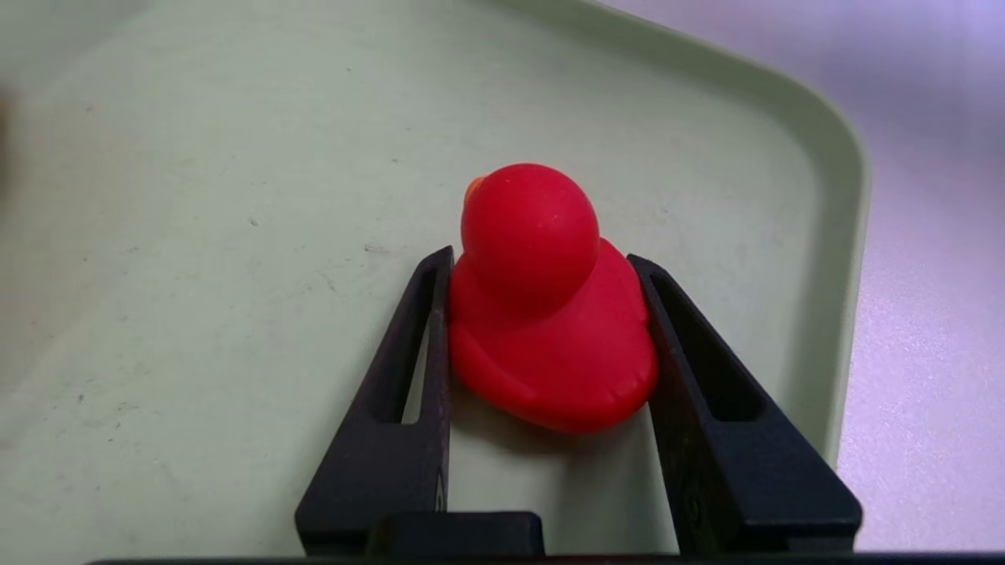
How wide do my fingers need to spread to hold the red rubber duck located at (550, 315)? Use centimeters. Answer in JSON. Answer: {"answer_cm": 4.5}
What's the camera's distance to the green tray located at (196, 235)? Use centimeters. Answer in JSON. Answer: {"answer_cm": 12.8}
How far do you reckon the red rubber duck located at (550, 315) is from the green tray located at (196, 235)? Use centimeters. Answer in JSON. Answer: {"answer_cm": 9.3}
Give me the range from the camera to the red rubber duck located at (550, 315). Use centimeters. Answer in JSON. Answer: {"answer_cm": 10.5}
